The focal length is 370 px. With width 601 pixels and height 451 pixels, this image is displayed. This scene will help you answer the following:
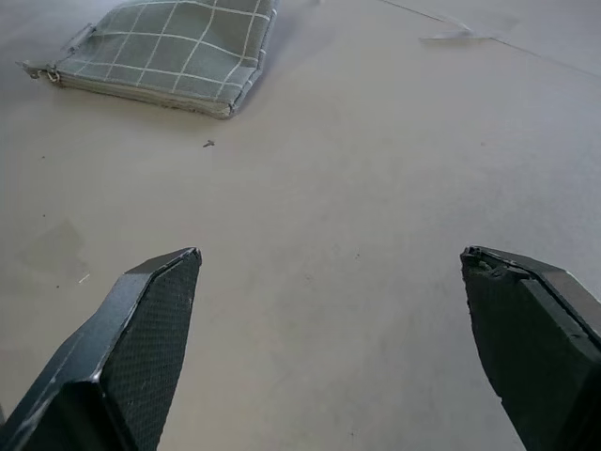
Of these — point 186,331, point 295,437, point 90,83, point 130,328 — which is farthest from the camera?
point 90,83

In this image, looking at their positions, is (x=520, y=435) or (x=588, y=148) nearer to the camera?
(x=520, y=435)

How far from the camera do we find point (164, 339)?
77 millimetres

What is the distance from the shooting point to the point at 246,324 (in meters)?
0.172

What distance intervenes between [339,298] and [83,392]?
0.126 meters

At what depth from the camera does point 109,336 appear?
0.061 meters

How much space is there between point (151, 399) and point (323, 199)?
148 millimetres

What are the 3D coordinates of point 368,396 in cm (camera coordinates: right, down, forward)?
(2.8, 6.6, 14.2)

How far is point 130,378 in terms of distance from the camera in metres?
0.062

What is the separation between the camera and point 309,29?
0.982 ft

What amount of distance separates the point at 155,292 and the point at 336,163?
0.158 m

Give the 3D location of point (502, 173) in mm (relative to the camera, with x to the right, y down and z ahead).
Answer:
(107, -26, 193)

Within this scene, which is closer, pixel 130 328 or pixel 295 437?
pixel 130 328

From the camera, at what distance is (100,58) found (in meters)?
0.296

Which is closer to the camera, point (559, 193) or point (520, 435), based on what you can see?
point (520, 435)

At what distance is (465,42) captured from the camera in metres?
0.259

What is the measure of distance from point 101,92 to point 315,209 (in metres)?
0.211

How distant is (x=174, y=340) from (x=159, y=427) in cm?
1.7

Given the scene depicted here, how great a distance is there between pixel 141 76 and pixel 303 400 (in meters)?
0.248

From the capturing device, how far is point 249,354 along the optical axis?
16.4cm

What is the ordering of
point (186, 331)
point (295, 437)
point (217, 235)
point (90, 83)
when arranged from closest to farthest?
point (186, 331), point (295, 437), point (217, 235), point (90, 83)

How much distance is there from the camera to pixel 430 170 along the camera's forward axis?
0.657ft

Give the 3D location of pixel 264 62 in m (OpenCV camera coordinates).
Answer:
(-0.024, -0.123, 0.285)
